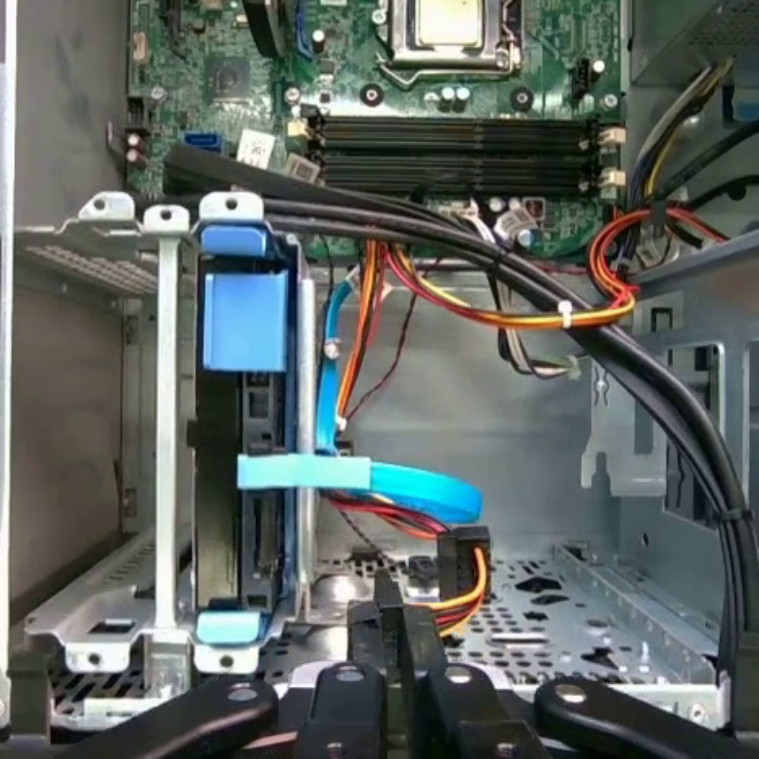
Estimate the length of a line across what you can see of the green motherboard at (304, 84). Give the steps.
True size ≈ 24.7 cm
Edge pixels: (129, 84), (621, 84)
Apparent size = 621 - 129 = 492 px
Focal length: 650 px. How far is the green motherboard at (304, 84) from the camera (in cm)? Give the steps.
Depth = focal length × true size / apparent size = 650 × 24.7 / 492 = 32.6 cm
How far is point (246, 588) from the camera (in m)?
0.180
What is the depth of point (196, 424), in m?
0.180
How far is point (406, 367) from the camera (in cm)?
33.6
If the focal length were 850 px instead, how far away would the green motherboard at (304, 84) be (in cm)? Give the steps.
Depth = focal length × true size / apparent size = 850 × 24.7 / 492 = 42.7 cm
